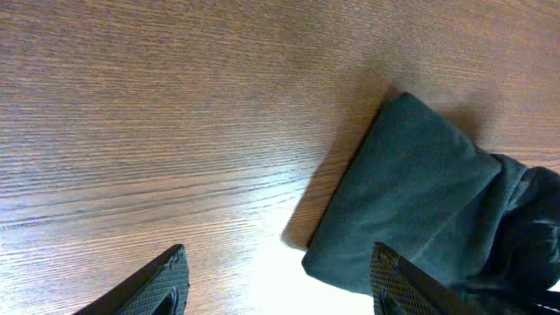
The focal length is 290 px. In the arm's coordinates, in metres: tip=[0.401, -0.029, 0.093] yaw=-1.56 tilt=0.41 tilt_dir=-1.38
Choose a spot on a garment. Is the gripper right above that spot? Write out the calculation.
Garment: at (442, 199)
Going straight down, the gripper lands at: (217, 153)
Offset right in the picture ≈ 0.171 m
Offset up in the picture ≈ -0.050 m
Picture right, in the arm's axes = (cos(yaw), sin(yaw)) = (cos(-1.56), sin(-1.56)) = (0.011, -1.000)
Picture up, in the arm's axes = (-sin(yaw), cos(yaw)) = (1.000, 0.011)
Move = offset right × picture right + offset up × picture up = 0.171 × (0.011, -1.000) + (-0.050) × (1.000, 0.011) = (-0.048, -0.172) m
Goal = tip + move = (0.401, -0.029) + (-0.048, -0.172) = (0.353, -0.201) m
Length of the move = √((-0.048)² + (-0.172)²) = 0.179 m
Lined up (within 0.02 m)? 0.179 ≥ 0.02, so no
